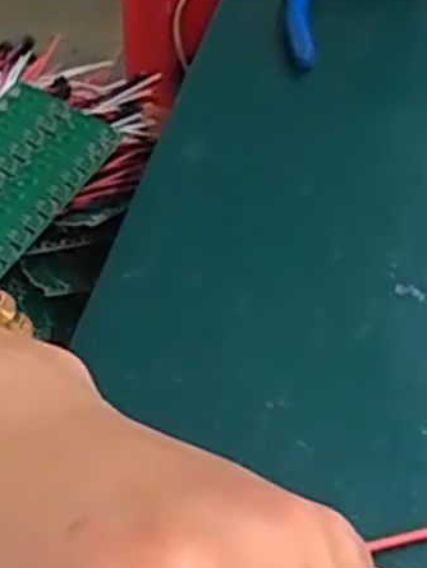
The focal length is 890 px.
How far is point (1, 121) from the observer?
24.31 inches

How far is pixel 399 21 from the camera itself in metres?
0.39

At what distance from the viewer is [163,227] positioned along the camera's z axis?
1.021ft

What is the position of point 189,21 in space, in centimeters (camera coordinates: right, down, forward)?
(-2.0, -20.7, 74.2)

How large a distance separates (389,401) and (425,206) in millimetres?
85

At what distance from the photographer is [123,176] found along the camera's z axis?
60.7 centimetres

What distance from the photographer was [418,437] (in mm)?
243

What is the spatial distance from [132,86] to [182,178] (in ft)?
1.19

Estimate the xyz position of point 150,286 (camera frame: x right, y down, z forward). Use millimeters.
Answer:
(-21, 1, 297)

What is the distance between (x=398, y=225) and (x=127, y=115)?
39.8 cm

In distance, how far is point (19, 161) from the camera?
1.960 ft

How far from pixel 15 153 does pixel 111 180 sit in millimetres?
66

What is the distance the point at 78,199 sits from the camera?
0.59 meters

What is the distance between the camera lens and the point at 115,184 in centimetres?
60.1

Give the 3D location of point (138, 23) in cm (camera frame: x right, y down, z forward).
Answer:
(-11.3, -38.1, 137.7)

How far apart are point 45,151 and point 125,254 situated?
31.8cm

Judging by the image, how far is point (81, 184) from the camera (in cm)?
59.2
